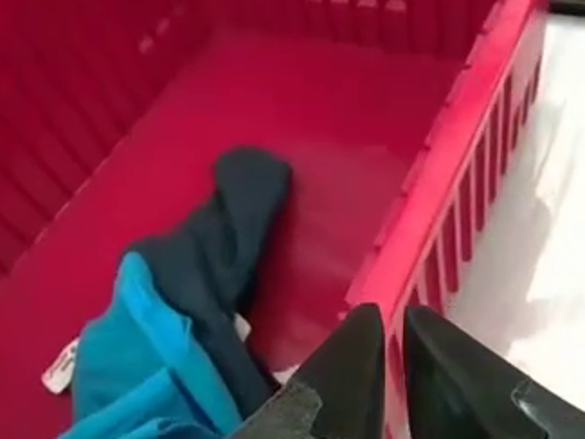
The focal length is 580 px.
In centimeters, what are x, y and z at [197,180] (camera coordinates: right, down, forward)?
(-9.2, -3.8, 58.1)

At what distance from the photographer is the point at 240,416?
1.223 feet

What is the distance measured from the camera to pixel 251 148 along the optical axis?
1.832ft

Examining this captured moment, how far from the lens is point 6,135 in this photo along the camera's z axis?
1.740ft

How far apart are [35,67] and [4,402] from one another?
11.35 inches

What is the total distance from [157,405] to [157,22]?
0.445 m

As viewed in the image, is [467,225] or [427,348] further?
[467,225]

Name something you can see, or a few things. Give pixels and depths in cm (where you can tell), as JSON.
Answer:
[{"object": "navy cloth", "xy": [233, 227], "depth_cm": 48.2}, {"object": "teal cloth", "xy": [143, 373]}]

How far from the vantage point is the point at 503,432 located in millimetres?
59

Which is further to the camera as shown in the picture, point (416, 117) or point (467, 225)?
point (416, 117)

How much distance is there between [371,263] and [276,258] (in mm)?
257

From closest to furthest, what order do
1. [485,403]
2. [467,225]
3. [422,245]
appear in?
[485,403] → [422,245] → [467,225]

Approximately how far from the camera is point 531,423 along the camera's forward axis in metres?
0.060

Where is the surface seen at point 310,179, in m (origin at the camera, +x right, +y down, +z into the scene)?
(0.018, -0.038, 0.546)

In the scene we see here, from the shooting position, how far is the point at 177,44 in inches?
26.58

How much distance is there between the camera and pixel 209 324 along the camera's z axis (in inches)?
15.83

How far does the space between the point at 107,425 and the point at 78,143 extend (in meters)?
0.336

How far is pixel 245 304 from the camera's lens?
47.4cm
